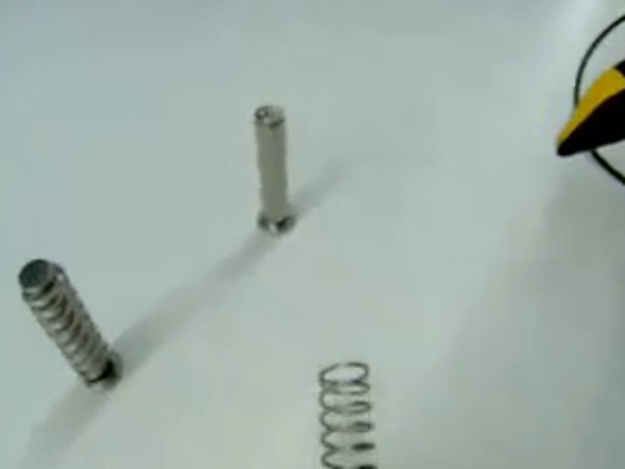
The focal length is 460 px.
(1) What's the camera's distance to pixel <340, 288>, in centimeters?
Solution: 18.4
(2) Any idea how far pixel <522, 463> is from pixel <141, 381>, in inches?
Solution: 5.5
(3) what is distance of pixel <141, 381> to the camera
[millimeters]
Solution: 154
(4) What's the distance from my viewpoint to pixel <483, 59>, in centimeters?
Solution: 35.9
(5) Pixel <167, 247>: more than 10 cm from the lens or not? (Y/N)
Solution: Y
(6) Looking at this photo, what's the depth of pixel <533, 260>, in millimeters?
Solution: 196
